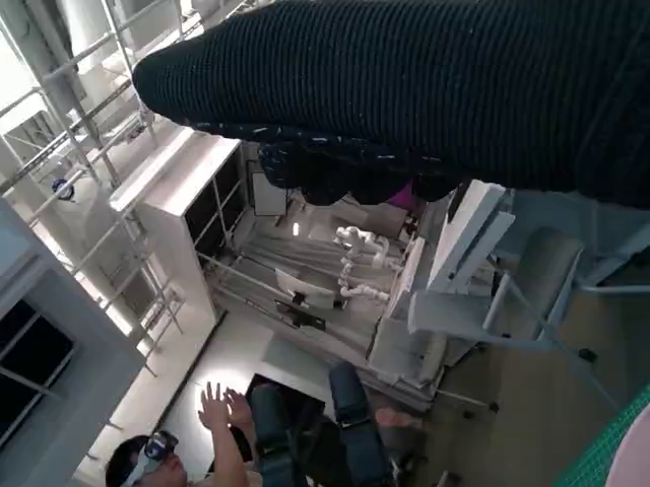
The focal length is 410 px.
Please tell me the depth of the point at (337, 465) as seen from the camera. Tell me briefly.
Estimated at 8 ft.

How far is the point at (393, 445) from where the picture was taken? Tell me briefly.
13 ft.

